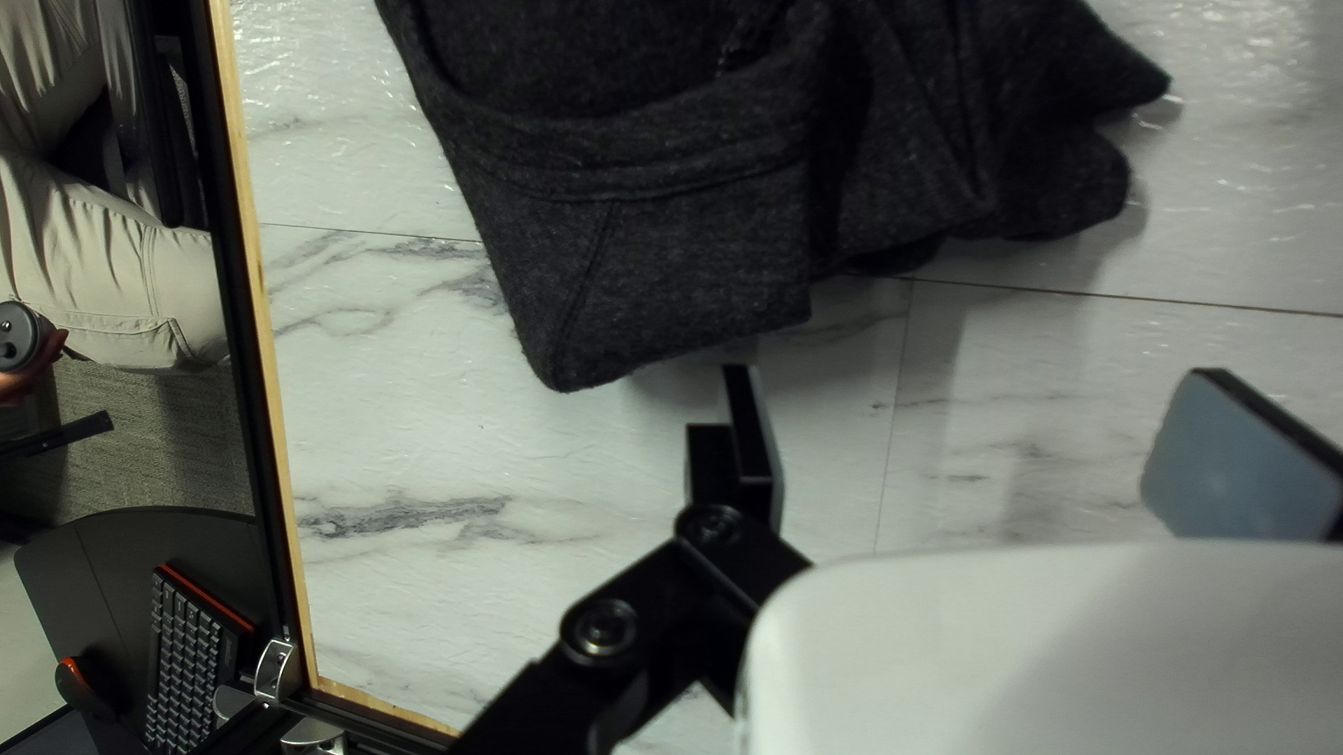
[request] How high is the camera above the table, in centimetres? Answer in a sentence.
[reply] The camera is at 27.5 cm.
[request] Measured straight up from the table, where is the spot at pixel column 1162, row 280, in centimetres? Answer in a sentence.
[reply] Its height is 0.0 cm.
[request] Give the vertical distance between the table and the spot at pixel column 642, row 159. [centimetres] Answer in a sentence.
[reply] Its height is 8.2 cm.
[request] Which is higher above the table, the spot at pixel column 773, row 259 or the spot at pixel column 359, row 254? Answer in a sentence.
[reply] It's the spot at pixel column 773, row 259.
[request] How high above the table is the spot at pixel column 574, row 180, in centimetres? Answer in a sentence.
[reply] It's 7.8 cm up.
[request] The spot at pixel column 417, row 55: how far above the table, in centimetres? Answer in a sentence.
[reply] Its height is 7.2 cm.
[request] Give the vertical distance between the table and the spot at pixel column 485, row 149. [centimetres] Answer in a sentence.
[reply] Its height is 7.4 cm.
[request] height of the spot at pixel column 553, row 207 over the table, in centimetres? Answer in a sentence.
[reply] It's 7.3 cm up.
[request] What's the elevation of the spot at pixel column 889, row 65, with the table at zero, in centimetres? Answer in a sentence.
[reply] Its height is 8.0 cm.
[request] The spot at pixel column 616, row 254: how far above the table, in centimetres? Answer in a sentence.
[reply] Its height is 7.7 cm.
